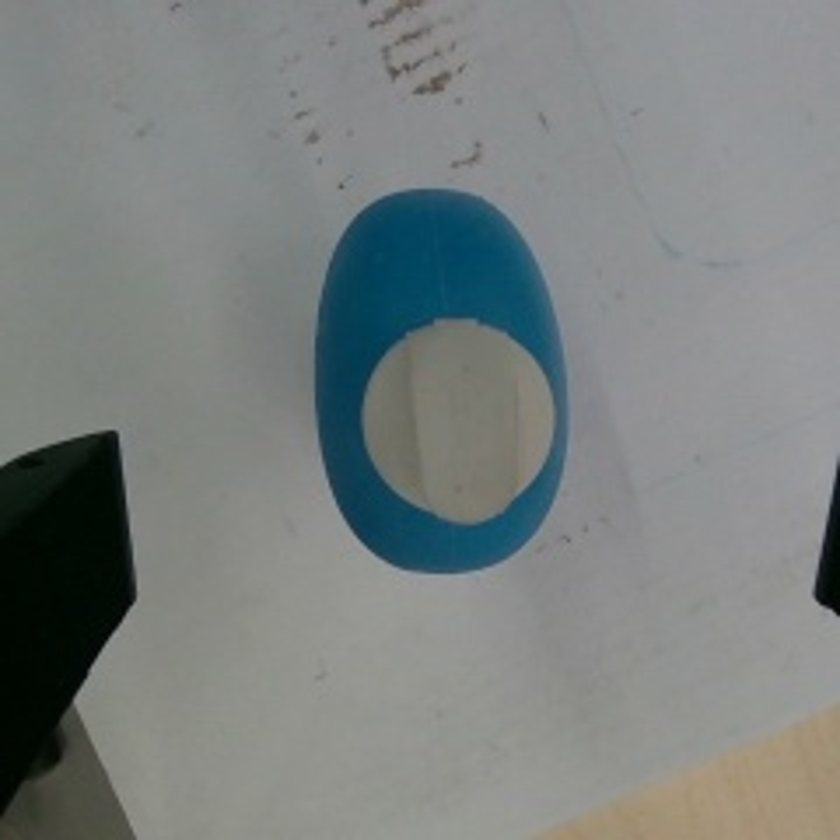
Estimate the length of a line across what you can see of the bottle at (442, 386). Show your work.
True span ≈ 8.4 cm
Edges: (442, 190), (442, 572)
Span in the image = 572 - 190 = 382 px
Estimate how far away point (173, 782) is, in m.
0.321
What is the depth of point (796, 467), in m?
0.325
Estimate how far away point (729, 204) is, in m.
0.318
